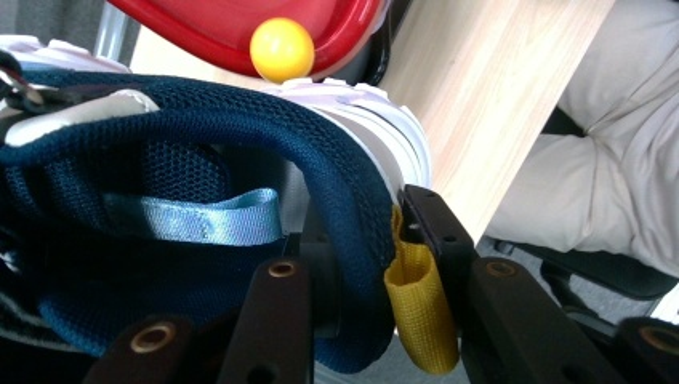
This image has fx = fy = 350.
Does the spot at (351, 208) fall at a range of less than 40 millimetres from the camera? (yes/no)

No.

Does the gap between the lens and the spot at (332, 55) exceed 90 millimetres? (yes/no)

Yes.

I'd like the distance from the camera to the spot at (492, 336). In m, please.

0.06 metres.

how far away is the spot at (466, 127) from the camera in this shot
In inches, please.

19 inches.

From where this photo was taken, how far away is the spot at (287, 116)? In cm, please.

9 centimetres.

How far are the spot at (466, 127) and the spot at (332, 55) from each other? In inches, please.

14 inches.

